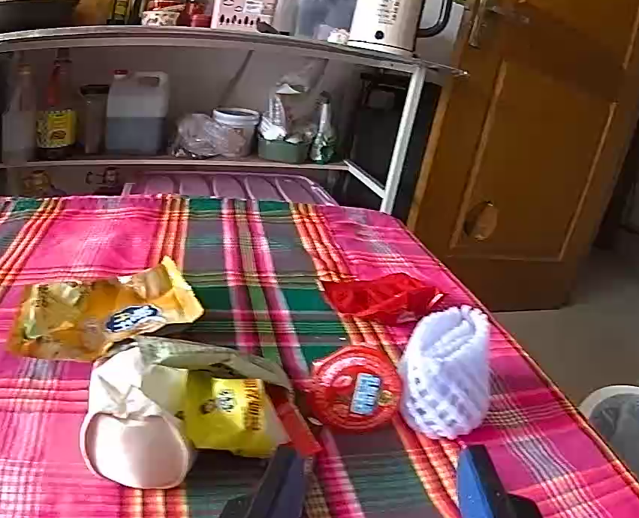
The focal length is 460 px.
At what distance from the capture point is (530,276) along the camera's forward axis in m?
1.482

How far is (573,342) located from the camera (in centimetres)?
141.6

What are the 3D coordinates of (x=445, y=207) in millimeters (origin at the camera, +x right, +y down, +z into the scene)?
(344, -149, 1245)

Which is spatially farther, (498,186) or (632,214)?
(632,214)

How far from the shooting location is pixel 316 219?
50.5 centimetres

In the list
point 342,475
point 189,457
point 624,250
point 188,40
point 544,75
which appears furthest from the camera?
point 624,250

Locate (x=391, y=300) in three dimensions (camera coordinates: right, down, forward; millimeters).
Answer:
(52, 30, 329)

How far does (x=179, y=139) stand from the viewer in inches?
46.17

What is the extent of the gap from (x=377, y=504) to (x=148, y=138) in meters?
1.146

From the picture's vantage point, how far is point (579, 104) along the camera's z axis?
1.219m

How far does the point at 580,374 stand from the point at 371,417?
1312mm

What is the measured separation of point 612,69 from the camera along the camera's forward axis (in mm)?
1187

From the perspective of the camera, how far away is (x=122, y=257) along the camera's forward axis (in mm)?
367

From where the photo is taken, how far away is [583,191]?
1.394 meters

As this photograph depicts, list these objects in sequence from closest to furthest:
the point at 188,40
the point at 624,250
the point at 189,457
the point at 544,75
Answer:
the point at 189,457, the point at 188,40, the point at 544,75, the point at 624,250

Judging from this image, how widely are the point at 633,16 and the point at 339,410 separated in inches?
63.23

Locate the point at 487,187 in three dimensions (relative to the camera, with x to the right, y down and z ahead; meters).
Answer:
(0.474, -0.216, 1.259)

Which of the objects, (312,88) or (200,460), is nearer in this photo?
(200,460)

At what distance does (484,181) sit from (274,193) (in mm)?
583

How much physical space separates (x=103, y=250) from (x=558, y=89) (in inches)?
50.56

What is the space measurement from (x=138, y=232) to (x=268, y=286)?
0.154 meters

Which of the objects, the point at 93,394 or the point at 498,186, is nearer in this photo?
the point at 93,394

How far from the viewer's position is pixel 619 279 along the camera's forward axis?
2.171 meters
